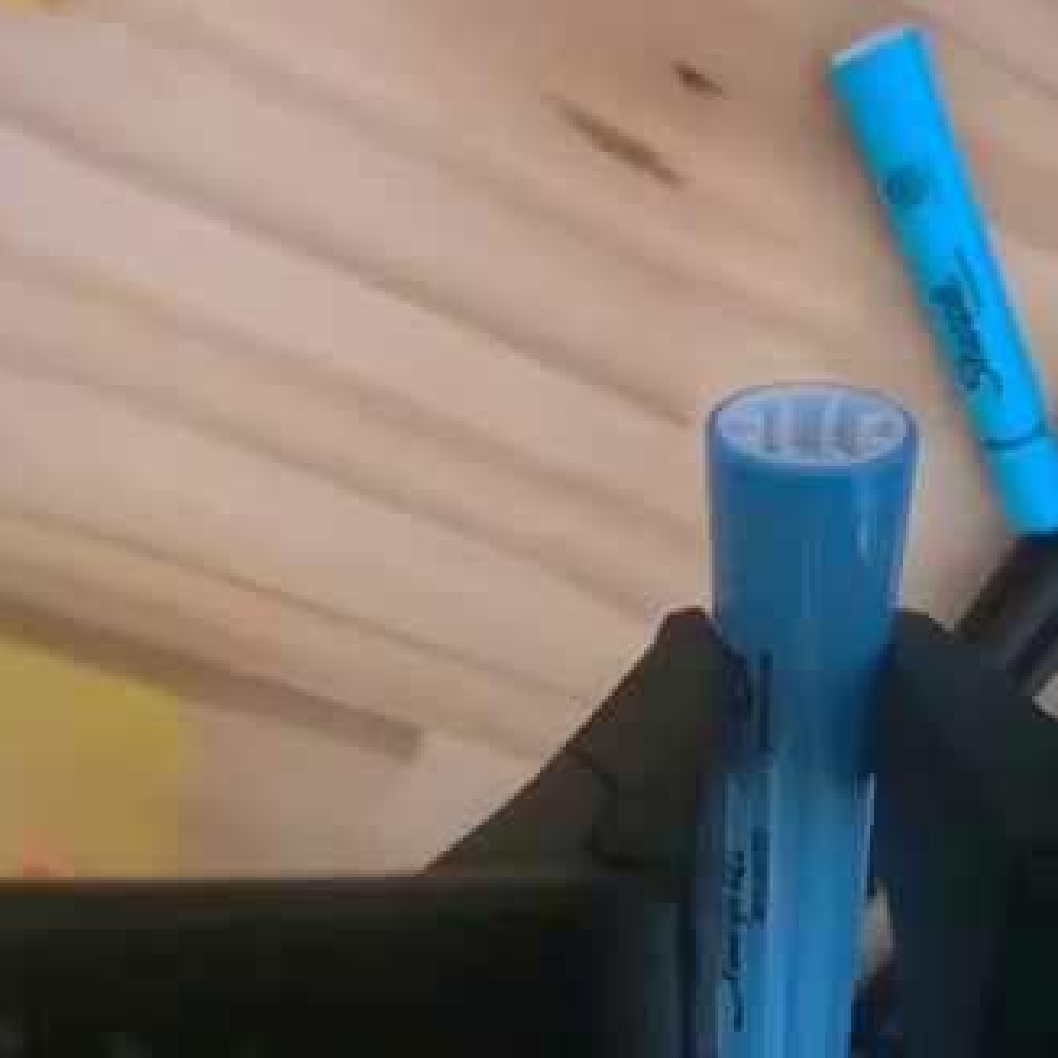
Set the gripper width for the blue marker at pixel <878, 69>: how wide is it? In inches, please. 0.6 inches
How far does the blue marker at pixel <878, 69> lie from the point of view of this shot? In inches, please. 7.8 inches
